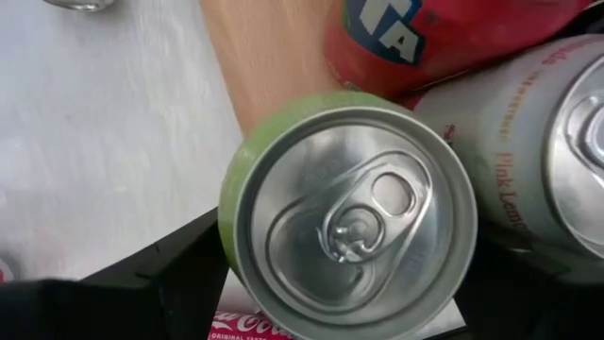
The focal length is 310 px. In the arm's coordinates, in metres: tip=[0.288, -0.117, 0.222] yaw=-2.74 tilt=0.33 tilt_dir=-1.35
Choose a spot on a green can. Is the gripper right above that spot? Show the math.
Green can: at (349, 217)
Going straight down, the gripper lands at: (330, 221)
Gap right in the picture ~ -0.002 m
Gap up in the picture ~ 0.008 m
Picture right, in the arm's axes = (cos(yaw), sin(yaw)) = (cos(-2.74), sin(-2.74)) = (-0.920, -0.391)
Picture up, in the arm's axes = (-sin(yaw), cos(yaw)) = (0.391, -0.920)
Move = gap right * picture right + gap up * picture up = -0.002 * (-0.920, -0.391) + 0.008 * (0.391, -0.920) = (0.005, -0.007) m
Goal = tip + move = (0.288, -0.117) + (0.005, -0.007) = (0.293, -0.124) m
Distance to move = sqrt(0.005**2 + (-0.007)**2) = 0.009 m
Lined up (within 0.02 m)? 0.009 < 0.02, so yes
